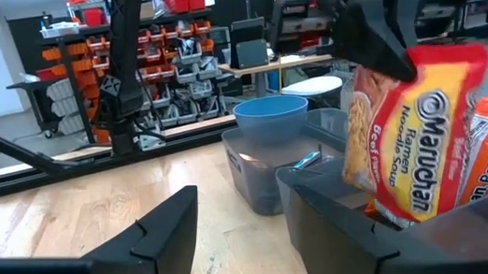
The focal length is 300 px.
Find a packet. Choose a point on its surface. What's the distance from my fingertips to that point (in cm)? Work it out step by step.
Where the fingertips would meet: at (243, 195), depth ≈ 10.9 cm
Packet: at (409, 119), depth ≈ 23.5 cm
Ahead = object depth - fingertip depth = 23.5 - 10.9 = 12.6 cm
Right of the fingertips ≈ 14.3 cm
Down from the fingertips ≈ -3.8 cm
Straight-line distance = √(ahead² + right² + down²) = √(12.6² + 14.3² + (-3.8)²) = 19.4 cm
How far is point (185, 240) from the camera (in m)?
0.082
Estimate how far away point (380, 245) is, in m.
0.062
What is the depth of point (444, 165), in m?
0.220
